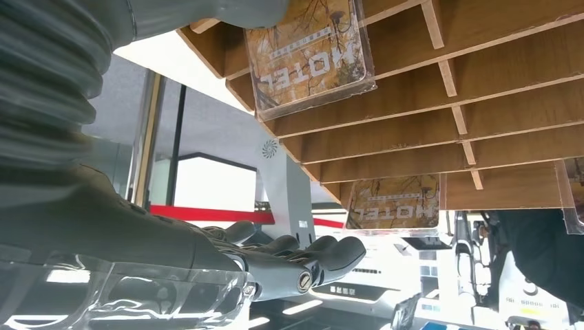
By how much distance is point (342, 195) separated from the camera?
21.1cm

